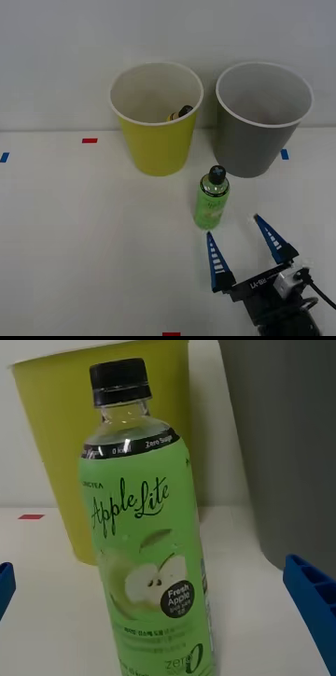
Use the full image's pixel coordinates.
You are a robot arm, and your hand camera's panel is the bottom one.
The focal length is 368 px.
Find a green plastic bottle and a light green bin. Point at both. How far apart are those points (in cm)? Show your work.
Green plastic bottle: at (149, 555), depth ≈ 18.6 cm
Light green bin: at (54, 434), depth ≈ 35.7 cm
Difference across the image ≈ 11.9 cm
Depth difference = 35.7 - 18.6 = 17.1 cm
Total distance = √(difference across the image² + depth difference²) = √(11.9² + 17.1²) = 20.8 cm
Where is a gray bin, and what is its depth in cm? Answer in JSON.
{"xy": [311, 443], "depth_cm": 27.4}
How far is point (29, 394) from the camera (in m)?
0.35
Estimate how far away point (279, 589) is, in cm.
31.9
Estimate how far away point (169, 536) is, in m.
0.19
